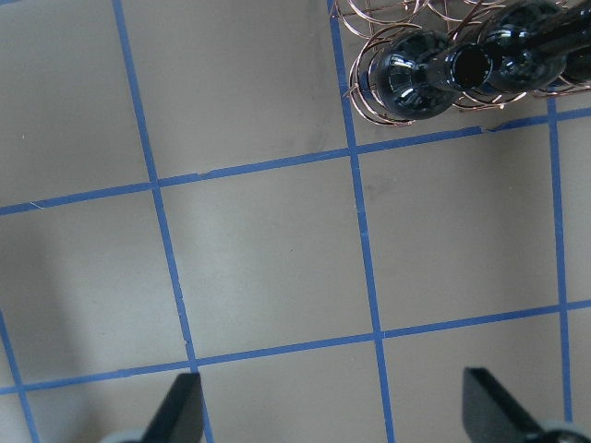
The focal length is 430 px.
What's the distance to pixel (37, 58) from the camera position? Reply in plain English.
Relative to the camera, pixel (37, 58) sits at a depth of 498 mm.
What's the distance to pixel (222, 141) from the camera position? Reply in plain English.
Relative to the camera, pixel (222, 141) sits at a depth of 512 mm.
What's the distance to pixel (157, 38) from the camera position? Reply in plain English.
Relative to the camera, pixel (157, 38) sits at a depth of 493 mm.
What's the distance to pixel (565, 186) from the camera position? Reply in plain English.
Relative to the camera, pixel (565, 186) sits at a depth of 518 mm.
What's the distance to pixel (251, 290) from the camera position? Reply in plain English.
Relative to the camera, pixel (251, 290) sits at a depth of 545 mm.
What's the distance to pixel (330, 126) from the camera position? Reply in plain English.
Relative to the camera, pixel (330, 126) sits at a depth of 508 mm.
